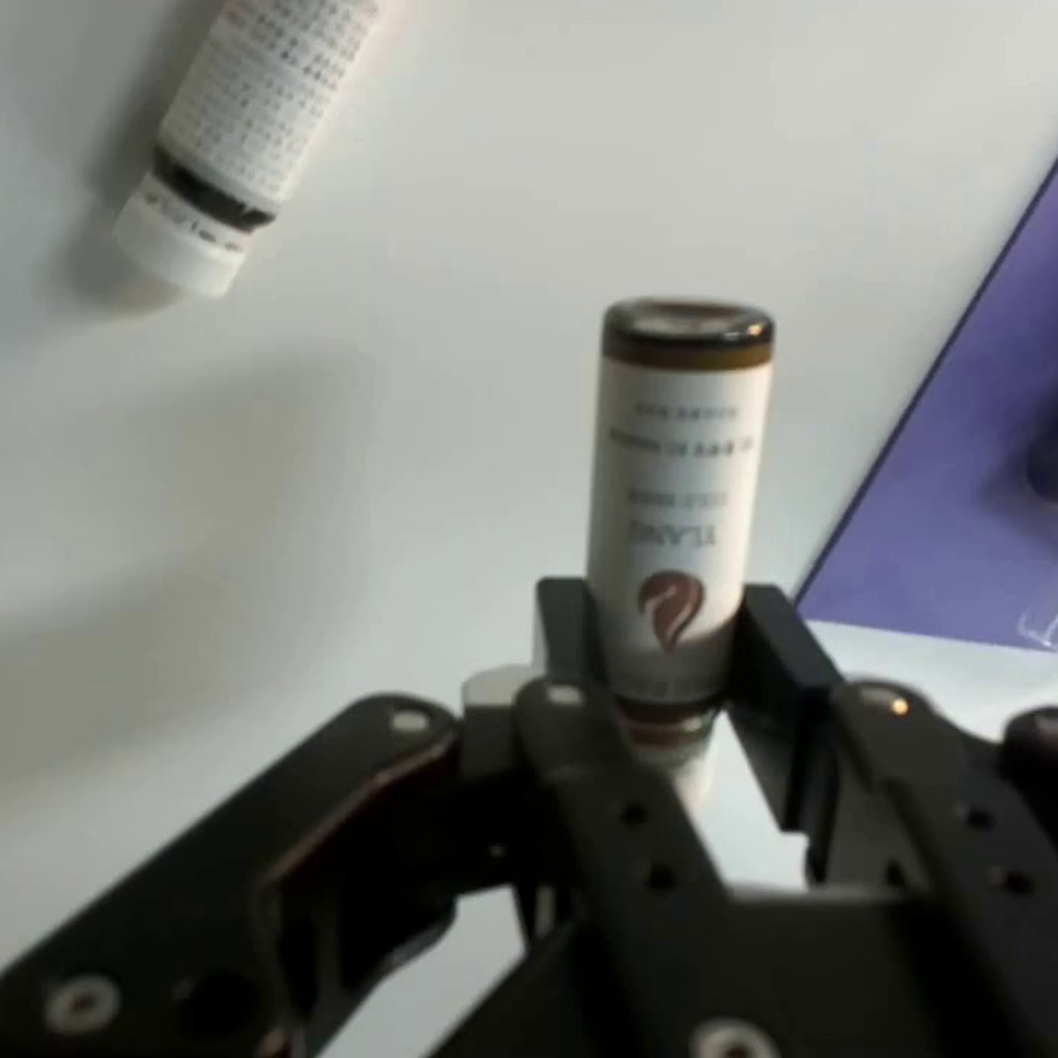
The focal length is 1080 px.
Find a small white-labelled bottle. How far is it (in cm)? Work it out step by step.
Location: (679, 484)
Endpoints: (654, 747), (691, 300)
Size in the image = sqrt((691 - 654)^2 + (747 - 300)^2) = 449 px
Real size ≈ 6.5 cm
Depth = focal length * real size / size in the image = 1080 * 6.5 / 449 = 15.6 cm
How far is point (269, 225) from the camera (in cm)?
20.6
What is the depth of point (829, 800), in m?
0.13
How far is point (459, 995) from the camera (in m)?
0.37
